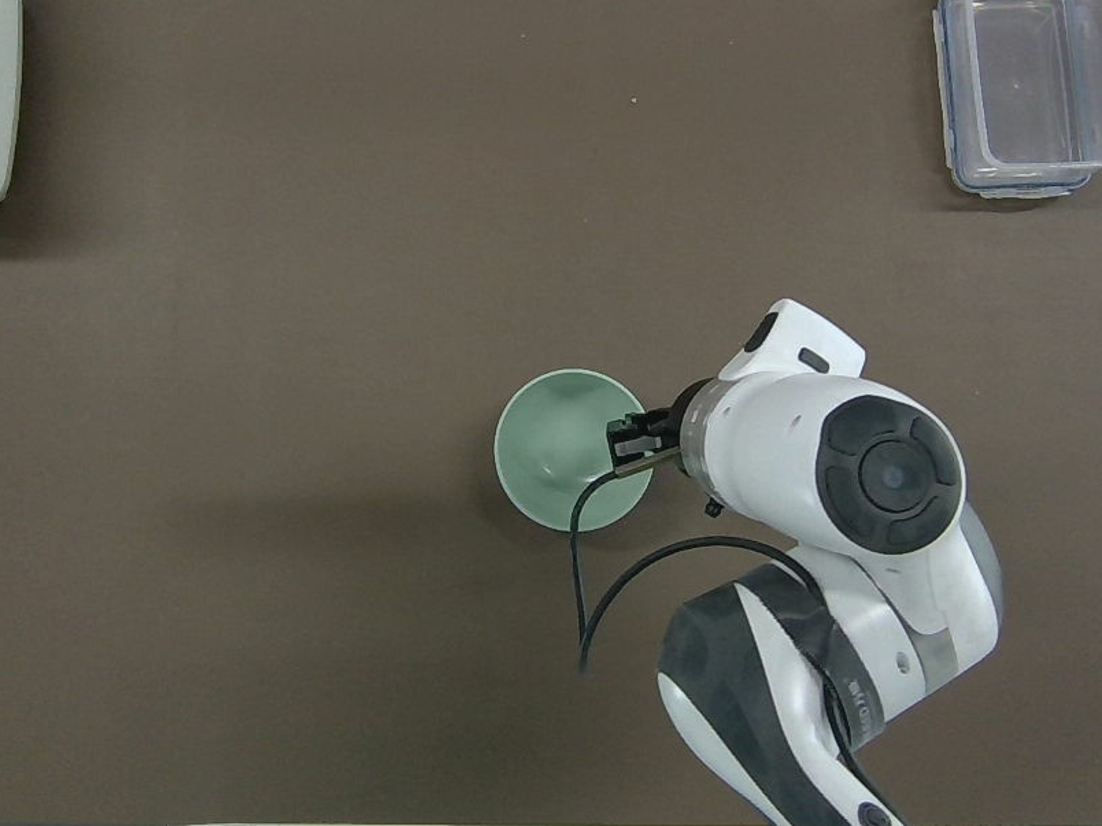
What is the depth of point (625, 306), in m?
0.86
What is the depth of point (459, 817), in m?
0.81
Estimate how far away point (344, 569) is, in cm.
83.9
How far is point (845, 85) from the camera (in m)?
0.89
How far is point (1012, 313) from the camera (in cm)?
85.6
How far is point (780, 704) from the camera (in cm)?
43.5
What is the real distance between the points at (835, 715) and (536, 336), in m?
0.49
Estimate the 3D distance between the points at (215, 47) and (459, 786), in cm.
71.3
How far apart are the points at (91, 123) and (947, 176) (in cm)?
80.4
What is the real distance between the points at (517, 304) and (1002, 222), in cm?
45.9
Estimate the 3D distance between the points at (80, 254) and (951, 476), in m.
0.79
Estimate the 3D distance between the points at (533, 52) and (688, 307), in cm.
28.4
